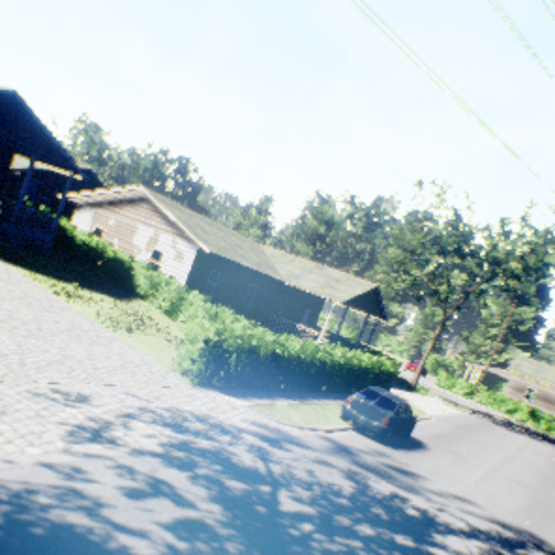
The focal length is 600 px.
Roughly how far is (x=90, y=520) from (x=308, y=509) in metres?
5.16

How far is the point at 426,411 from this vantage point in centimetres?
3730

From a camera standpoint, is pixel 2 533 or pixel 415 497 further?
pixel 415 497

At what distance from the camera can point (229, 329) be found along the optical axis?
20722 millimetres

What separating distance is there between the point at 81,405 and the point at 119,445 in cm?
187

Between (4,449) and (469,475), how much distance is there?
701 inches

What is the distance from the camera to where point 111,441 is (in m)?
11.0

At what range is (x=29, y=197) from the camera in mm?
41357

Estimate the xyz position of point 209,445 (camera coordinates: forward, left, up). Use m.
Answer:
(13.20, 1.58, -3.85)

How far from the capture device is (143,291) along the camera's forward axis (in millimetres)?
31824

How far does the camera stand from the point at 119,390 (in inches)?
584

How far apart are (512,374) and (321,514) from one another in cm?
6474

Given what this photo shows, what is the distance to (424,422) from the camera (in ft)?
105

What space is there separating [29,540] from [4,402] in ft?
15.5

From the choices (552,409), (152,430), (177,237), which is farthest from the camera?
(552,409)

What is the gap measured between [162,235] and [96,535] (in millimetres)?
29017

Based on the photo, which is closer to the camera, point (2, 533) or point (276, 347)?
point (2, 533)

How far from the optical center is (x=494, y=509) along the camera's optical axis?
18.0 meters

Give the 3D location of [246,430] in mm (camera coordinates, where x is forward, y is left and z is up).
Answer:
(15763, 864, -4169)

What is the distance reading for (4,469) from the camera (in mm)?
8229

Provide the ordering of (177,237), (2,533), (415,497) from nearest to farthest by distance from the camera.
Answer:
1. (2,533)
2. (415,497)
3. (177,237)

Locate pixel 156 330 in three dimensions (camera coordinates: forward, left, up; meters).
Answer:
(23.84, 4.94, -2.26)
